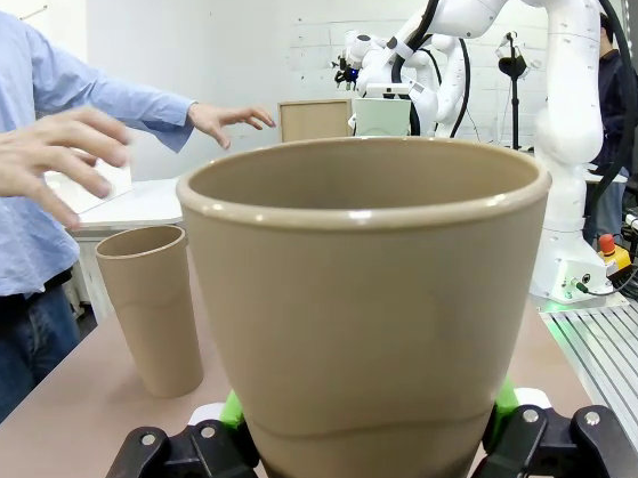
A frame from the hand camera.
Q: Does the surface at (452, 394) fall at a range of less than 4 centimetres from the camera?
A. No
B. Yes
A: A
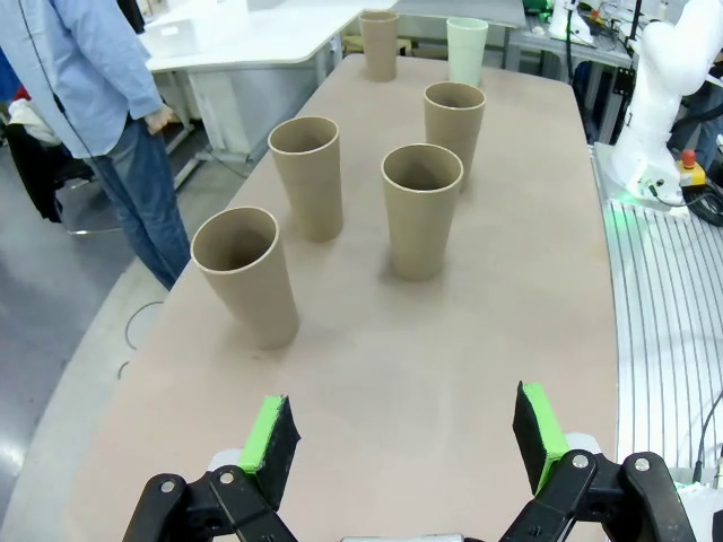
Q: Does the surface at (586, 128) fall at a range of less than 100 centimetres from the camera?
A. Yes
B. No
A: B
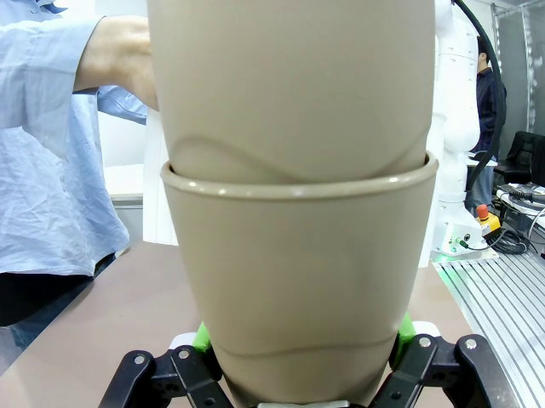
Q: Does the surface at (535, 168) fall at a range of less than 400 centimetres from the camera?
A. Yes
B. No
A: A
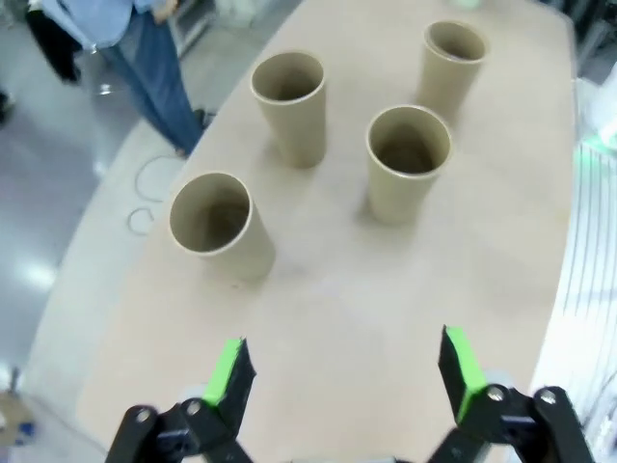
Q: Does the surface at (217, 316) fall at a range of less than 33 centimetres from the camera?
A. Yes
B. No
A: B
